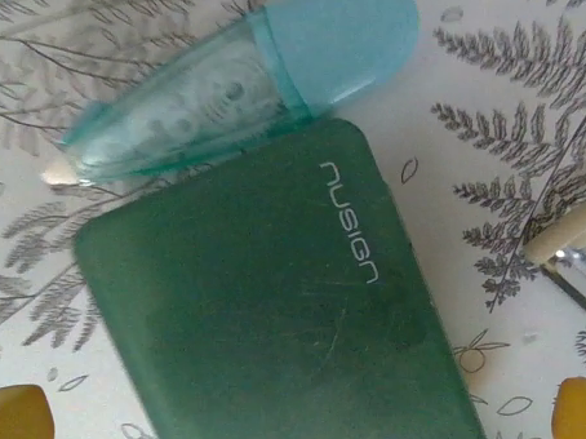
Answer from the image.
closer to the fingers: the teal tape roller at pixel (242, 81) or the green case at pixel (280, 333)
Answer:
The green case
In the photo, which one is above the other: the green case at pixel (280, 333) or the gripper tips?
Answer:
The green case at pixel (280, 333)
